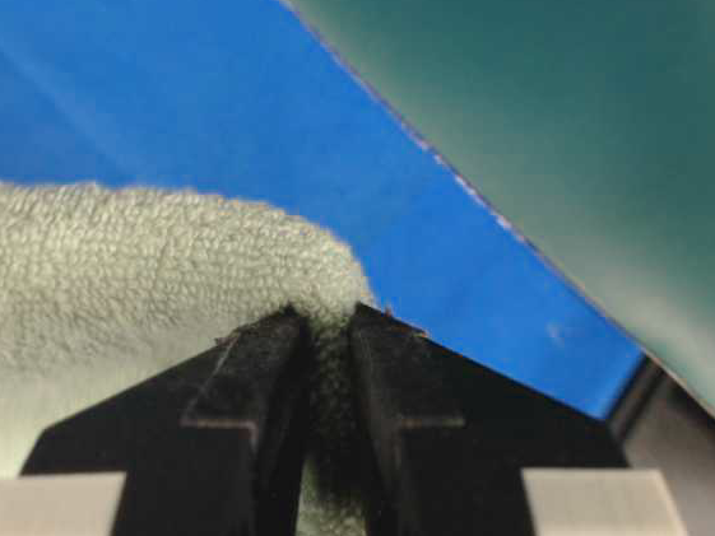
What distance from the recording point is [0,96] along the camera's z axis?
0.383 meters

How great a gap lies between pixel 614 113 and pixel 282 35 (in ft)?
0.614

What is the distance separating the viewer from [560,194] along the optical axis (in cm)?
42.7

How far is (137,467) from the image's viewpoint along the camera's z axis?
8.0cm

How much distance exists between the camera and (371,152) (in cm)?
46.2

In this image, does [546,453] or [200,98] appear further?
[200,98]

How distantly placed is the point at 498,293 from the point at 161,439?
407 mm

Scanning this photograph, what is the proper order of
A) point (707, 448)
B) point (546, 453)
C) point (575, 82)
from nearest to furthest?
point (546, 453), point (575, 82), point (707, 448)

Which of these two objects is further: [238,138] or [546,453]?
[238,138]

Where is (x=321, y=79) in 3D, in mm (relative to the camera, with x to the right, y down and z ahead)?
(-20, -104, 458)

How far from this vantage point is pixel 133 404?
96 millimetres

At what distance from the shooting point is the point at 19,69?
39.1 centimetres

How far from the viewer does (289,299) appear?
0.476 ft

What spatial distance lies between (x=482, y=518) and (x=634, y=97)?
0.310 metres

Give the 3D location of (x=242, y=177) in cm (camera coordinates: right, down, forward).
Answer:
(-5.9, -4.6, 42.5)

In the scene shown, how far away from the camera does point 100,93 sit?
404mm
